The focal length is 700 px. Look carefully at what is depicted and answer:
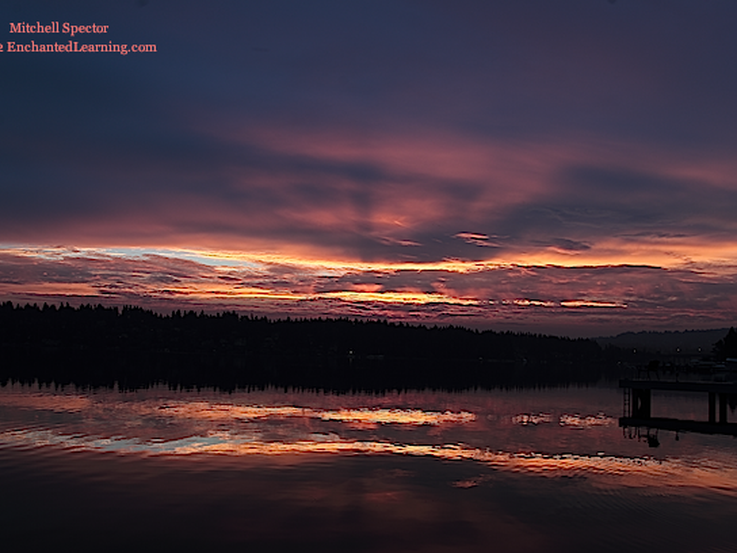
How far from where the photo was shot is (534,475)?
1504 inches

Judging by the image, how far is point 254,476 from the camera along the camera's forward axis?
3497 centimetres

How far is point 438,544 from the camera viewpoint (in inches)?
998

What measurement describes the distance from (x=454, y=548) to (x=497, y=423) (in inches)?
1507

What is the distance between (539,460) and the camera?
141 ft

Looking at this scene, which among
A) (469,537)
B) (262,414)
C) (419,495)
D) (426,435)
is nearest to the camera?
(469,537)

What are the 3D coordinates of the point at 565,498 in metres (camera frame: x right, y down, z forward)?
(9.21, 10.37, 32.86)

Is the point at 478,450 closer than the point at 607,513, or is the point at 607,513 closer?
the point at 607,513

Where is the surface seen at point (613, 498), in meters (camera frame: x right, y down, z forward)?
(11.62, 10.55, 33.46)

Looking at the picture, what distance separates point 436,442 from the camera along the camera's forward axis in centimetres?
4901

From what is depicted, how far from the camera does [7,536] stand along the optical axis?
963 inches

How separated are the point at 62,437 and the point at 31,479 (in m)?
13.1

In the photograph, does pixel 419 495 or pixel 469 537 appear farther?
pixel 419 495

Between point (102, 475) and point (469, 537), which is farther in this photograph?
point (102, 475)

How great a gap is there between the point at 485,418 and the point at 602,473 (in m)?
27.3

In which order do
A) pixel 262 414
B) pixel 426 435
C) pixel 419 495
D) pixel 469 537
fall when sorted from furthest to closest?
pixel 262 414 → pixel 426 435 → pixel 419 495 → pixel 469 537

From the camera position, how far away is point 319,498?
31.2 m

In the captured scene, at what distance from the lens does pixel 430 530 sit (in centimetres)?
2689

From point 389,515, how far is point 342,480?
641cm

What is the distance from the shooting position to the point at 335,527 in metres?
26.9

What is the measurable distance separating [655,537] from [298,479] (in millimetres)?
16396

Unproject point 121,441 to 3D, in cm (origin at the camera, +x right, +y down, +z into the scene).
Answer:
(-1563, 1043, 4401)

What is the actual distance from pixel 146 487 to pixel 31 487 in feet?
16.1
